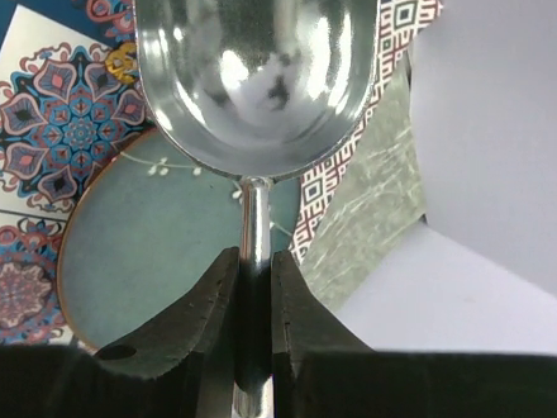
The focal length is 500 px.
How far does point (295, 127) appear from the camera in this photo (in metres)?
0.128

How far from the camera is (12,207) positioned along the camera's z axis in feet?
0.982

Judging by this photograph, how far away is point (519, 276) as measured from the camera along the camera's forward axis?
24.79 inches

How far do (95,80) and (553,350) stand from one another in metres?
0.557

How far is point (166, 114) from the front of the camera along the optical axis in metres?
0.126

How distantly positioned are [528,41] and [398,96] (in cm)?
14.1

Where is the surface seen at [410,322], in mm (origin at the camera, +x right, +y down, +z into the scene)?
(169, 145, 641)

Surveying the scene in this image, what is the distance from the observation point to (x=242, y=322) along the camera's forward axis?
0.110 meters

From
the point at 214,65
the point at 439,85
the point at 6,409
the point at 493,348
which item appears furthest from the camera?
the point at 493,348

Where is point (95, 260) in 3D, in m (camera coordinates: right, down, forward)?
(-0.125, 0.035, 0.340)

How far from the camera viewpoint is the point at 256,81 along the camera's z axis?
0.125 metres

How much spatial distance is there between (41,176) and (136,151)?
0.194 ft

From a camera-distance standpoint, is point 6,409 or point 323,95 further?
point 323,95

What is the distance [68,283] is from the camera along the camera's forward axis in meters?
0.323

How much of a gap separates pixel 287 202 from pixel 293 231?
0.034 metres

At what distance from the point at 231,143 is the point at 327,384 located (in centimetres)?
10.0

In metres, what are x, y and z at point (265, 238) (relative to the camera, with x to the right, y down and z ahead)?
(-0.003, 0.008, 0.128)

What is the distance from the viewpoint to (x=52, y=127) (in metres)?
0.294

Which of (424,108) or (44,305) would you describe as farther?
(424,108)

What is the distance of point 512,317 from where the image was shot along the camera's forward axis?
0.605 metres

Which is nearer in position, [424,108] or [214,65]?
[214,65]

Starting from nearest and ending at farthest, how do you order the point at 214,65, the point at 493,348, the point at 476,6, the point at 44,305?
the point at 214,65
the point at 44,305
the point at 476,6
the point at 493,348

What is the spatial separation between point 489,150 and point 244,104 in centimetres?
45.8
